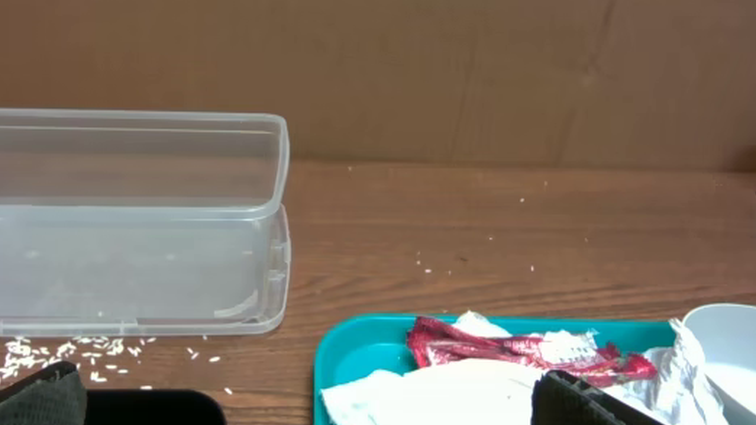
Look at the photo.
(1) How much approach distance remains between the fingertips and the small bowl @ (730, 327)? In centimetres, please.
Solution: 18 centimetres
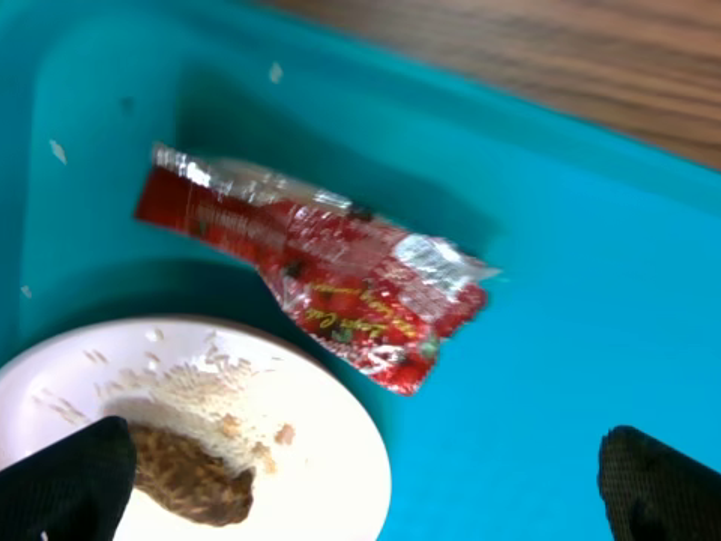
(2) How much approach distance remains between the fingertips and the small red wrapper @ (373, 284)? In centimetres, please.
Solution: 9 centimetres
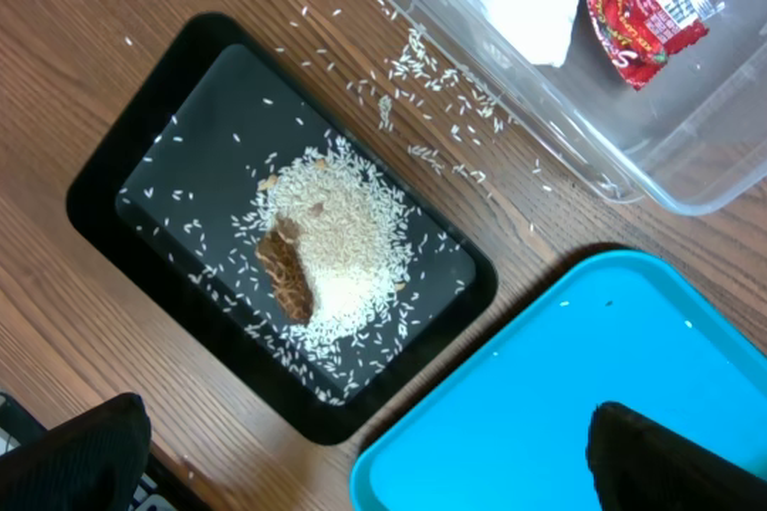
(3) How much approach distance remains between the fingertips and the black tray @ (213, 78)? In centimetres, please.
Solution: 28 centimetres
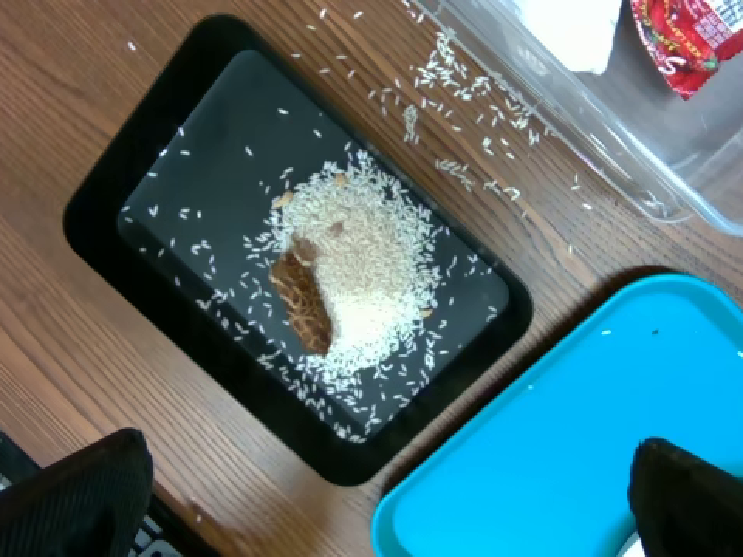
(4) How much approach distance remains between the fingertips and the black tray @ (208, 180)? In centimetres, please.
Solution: 27 centimetres
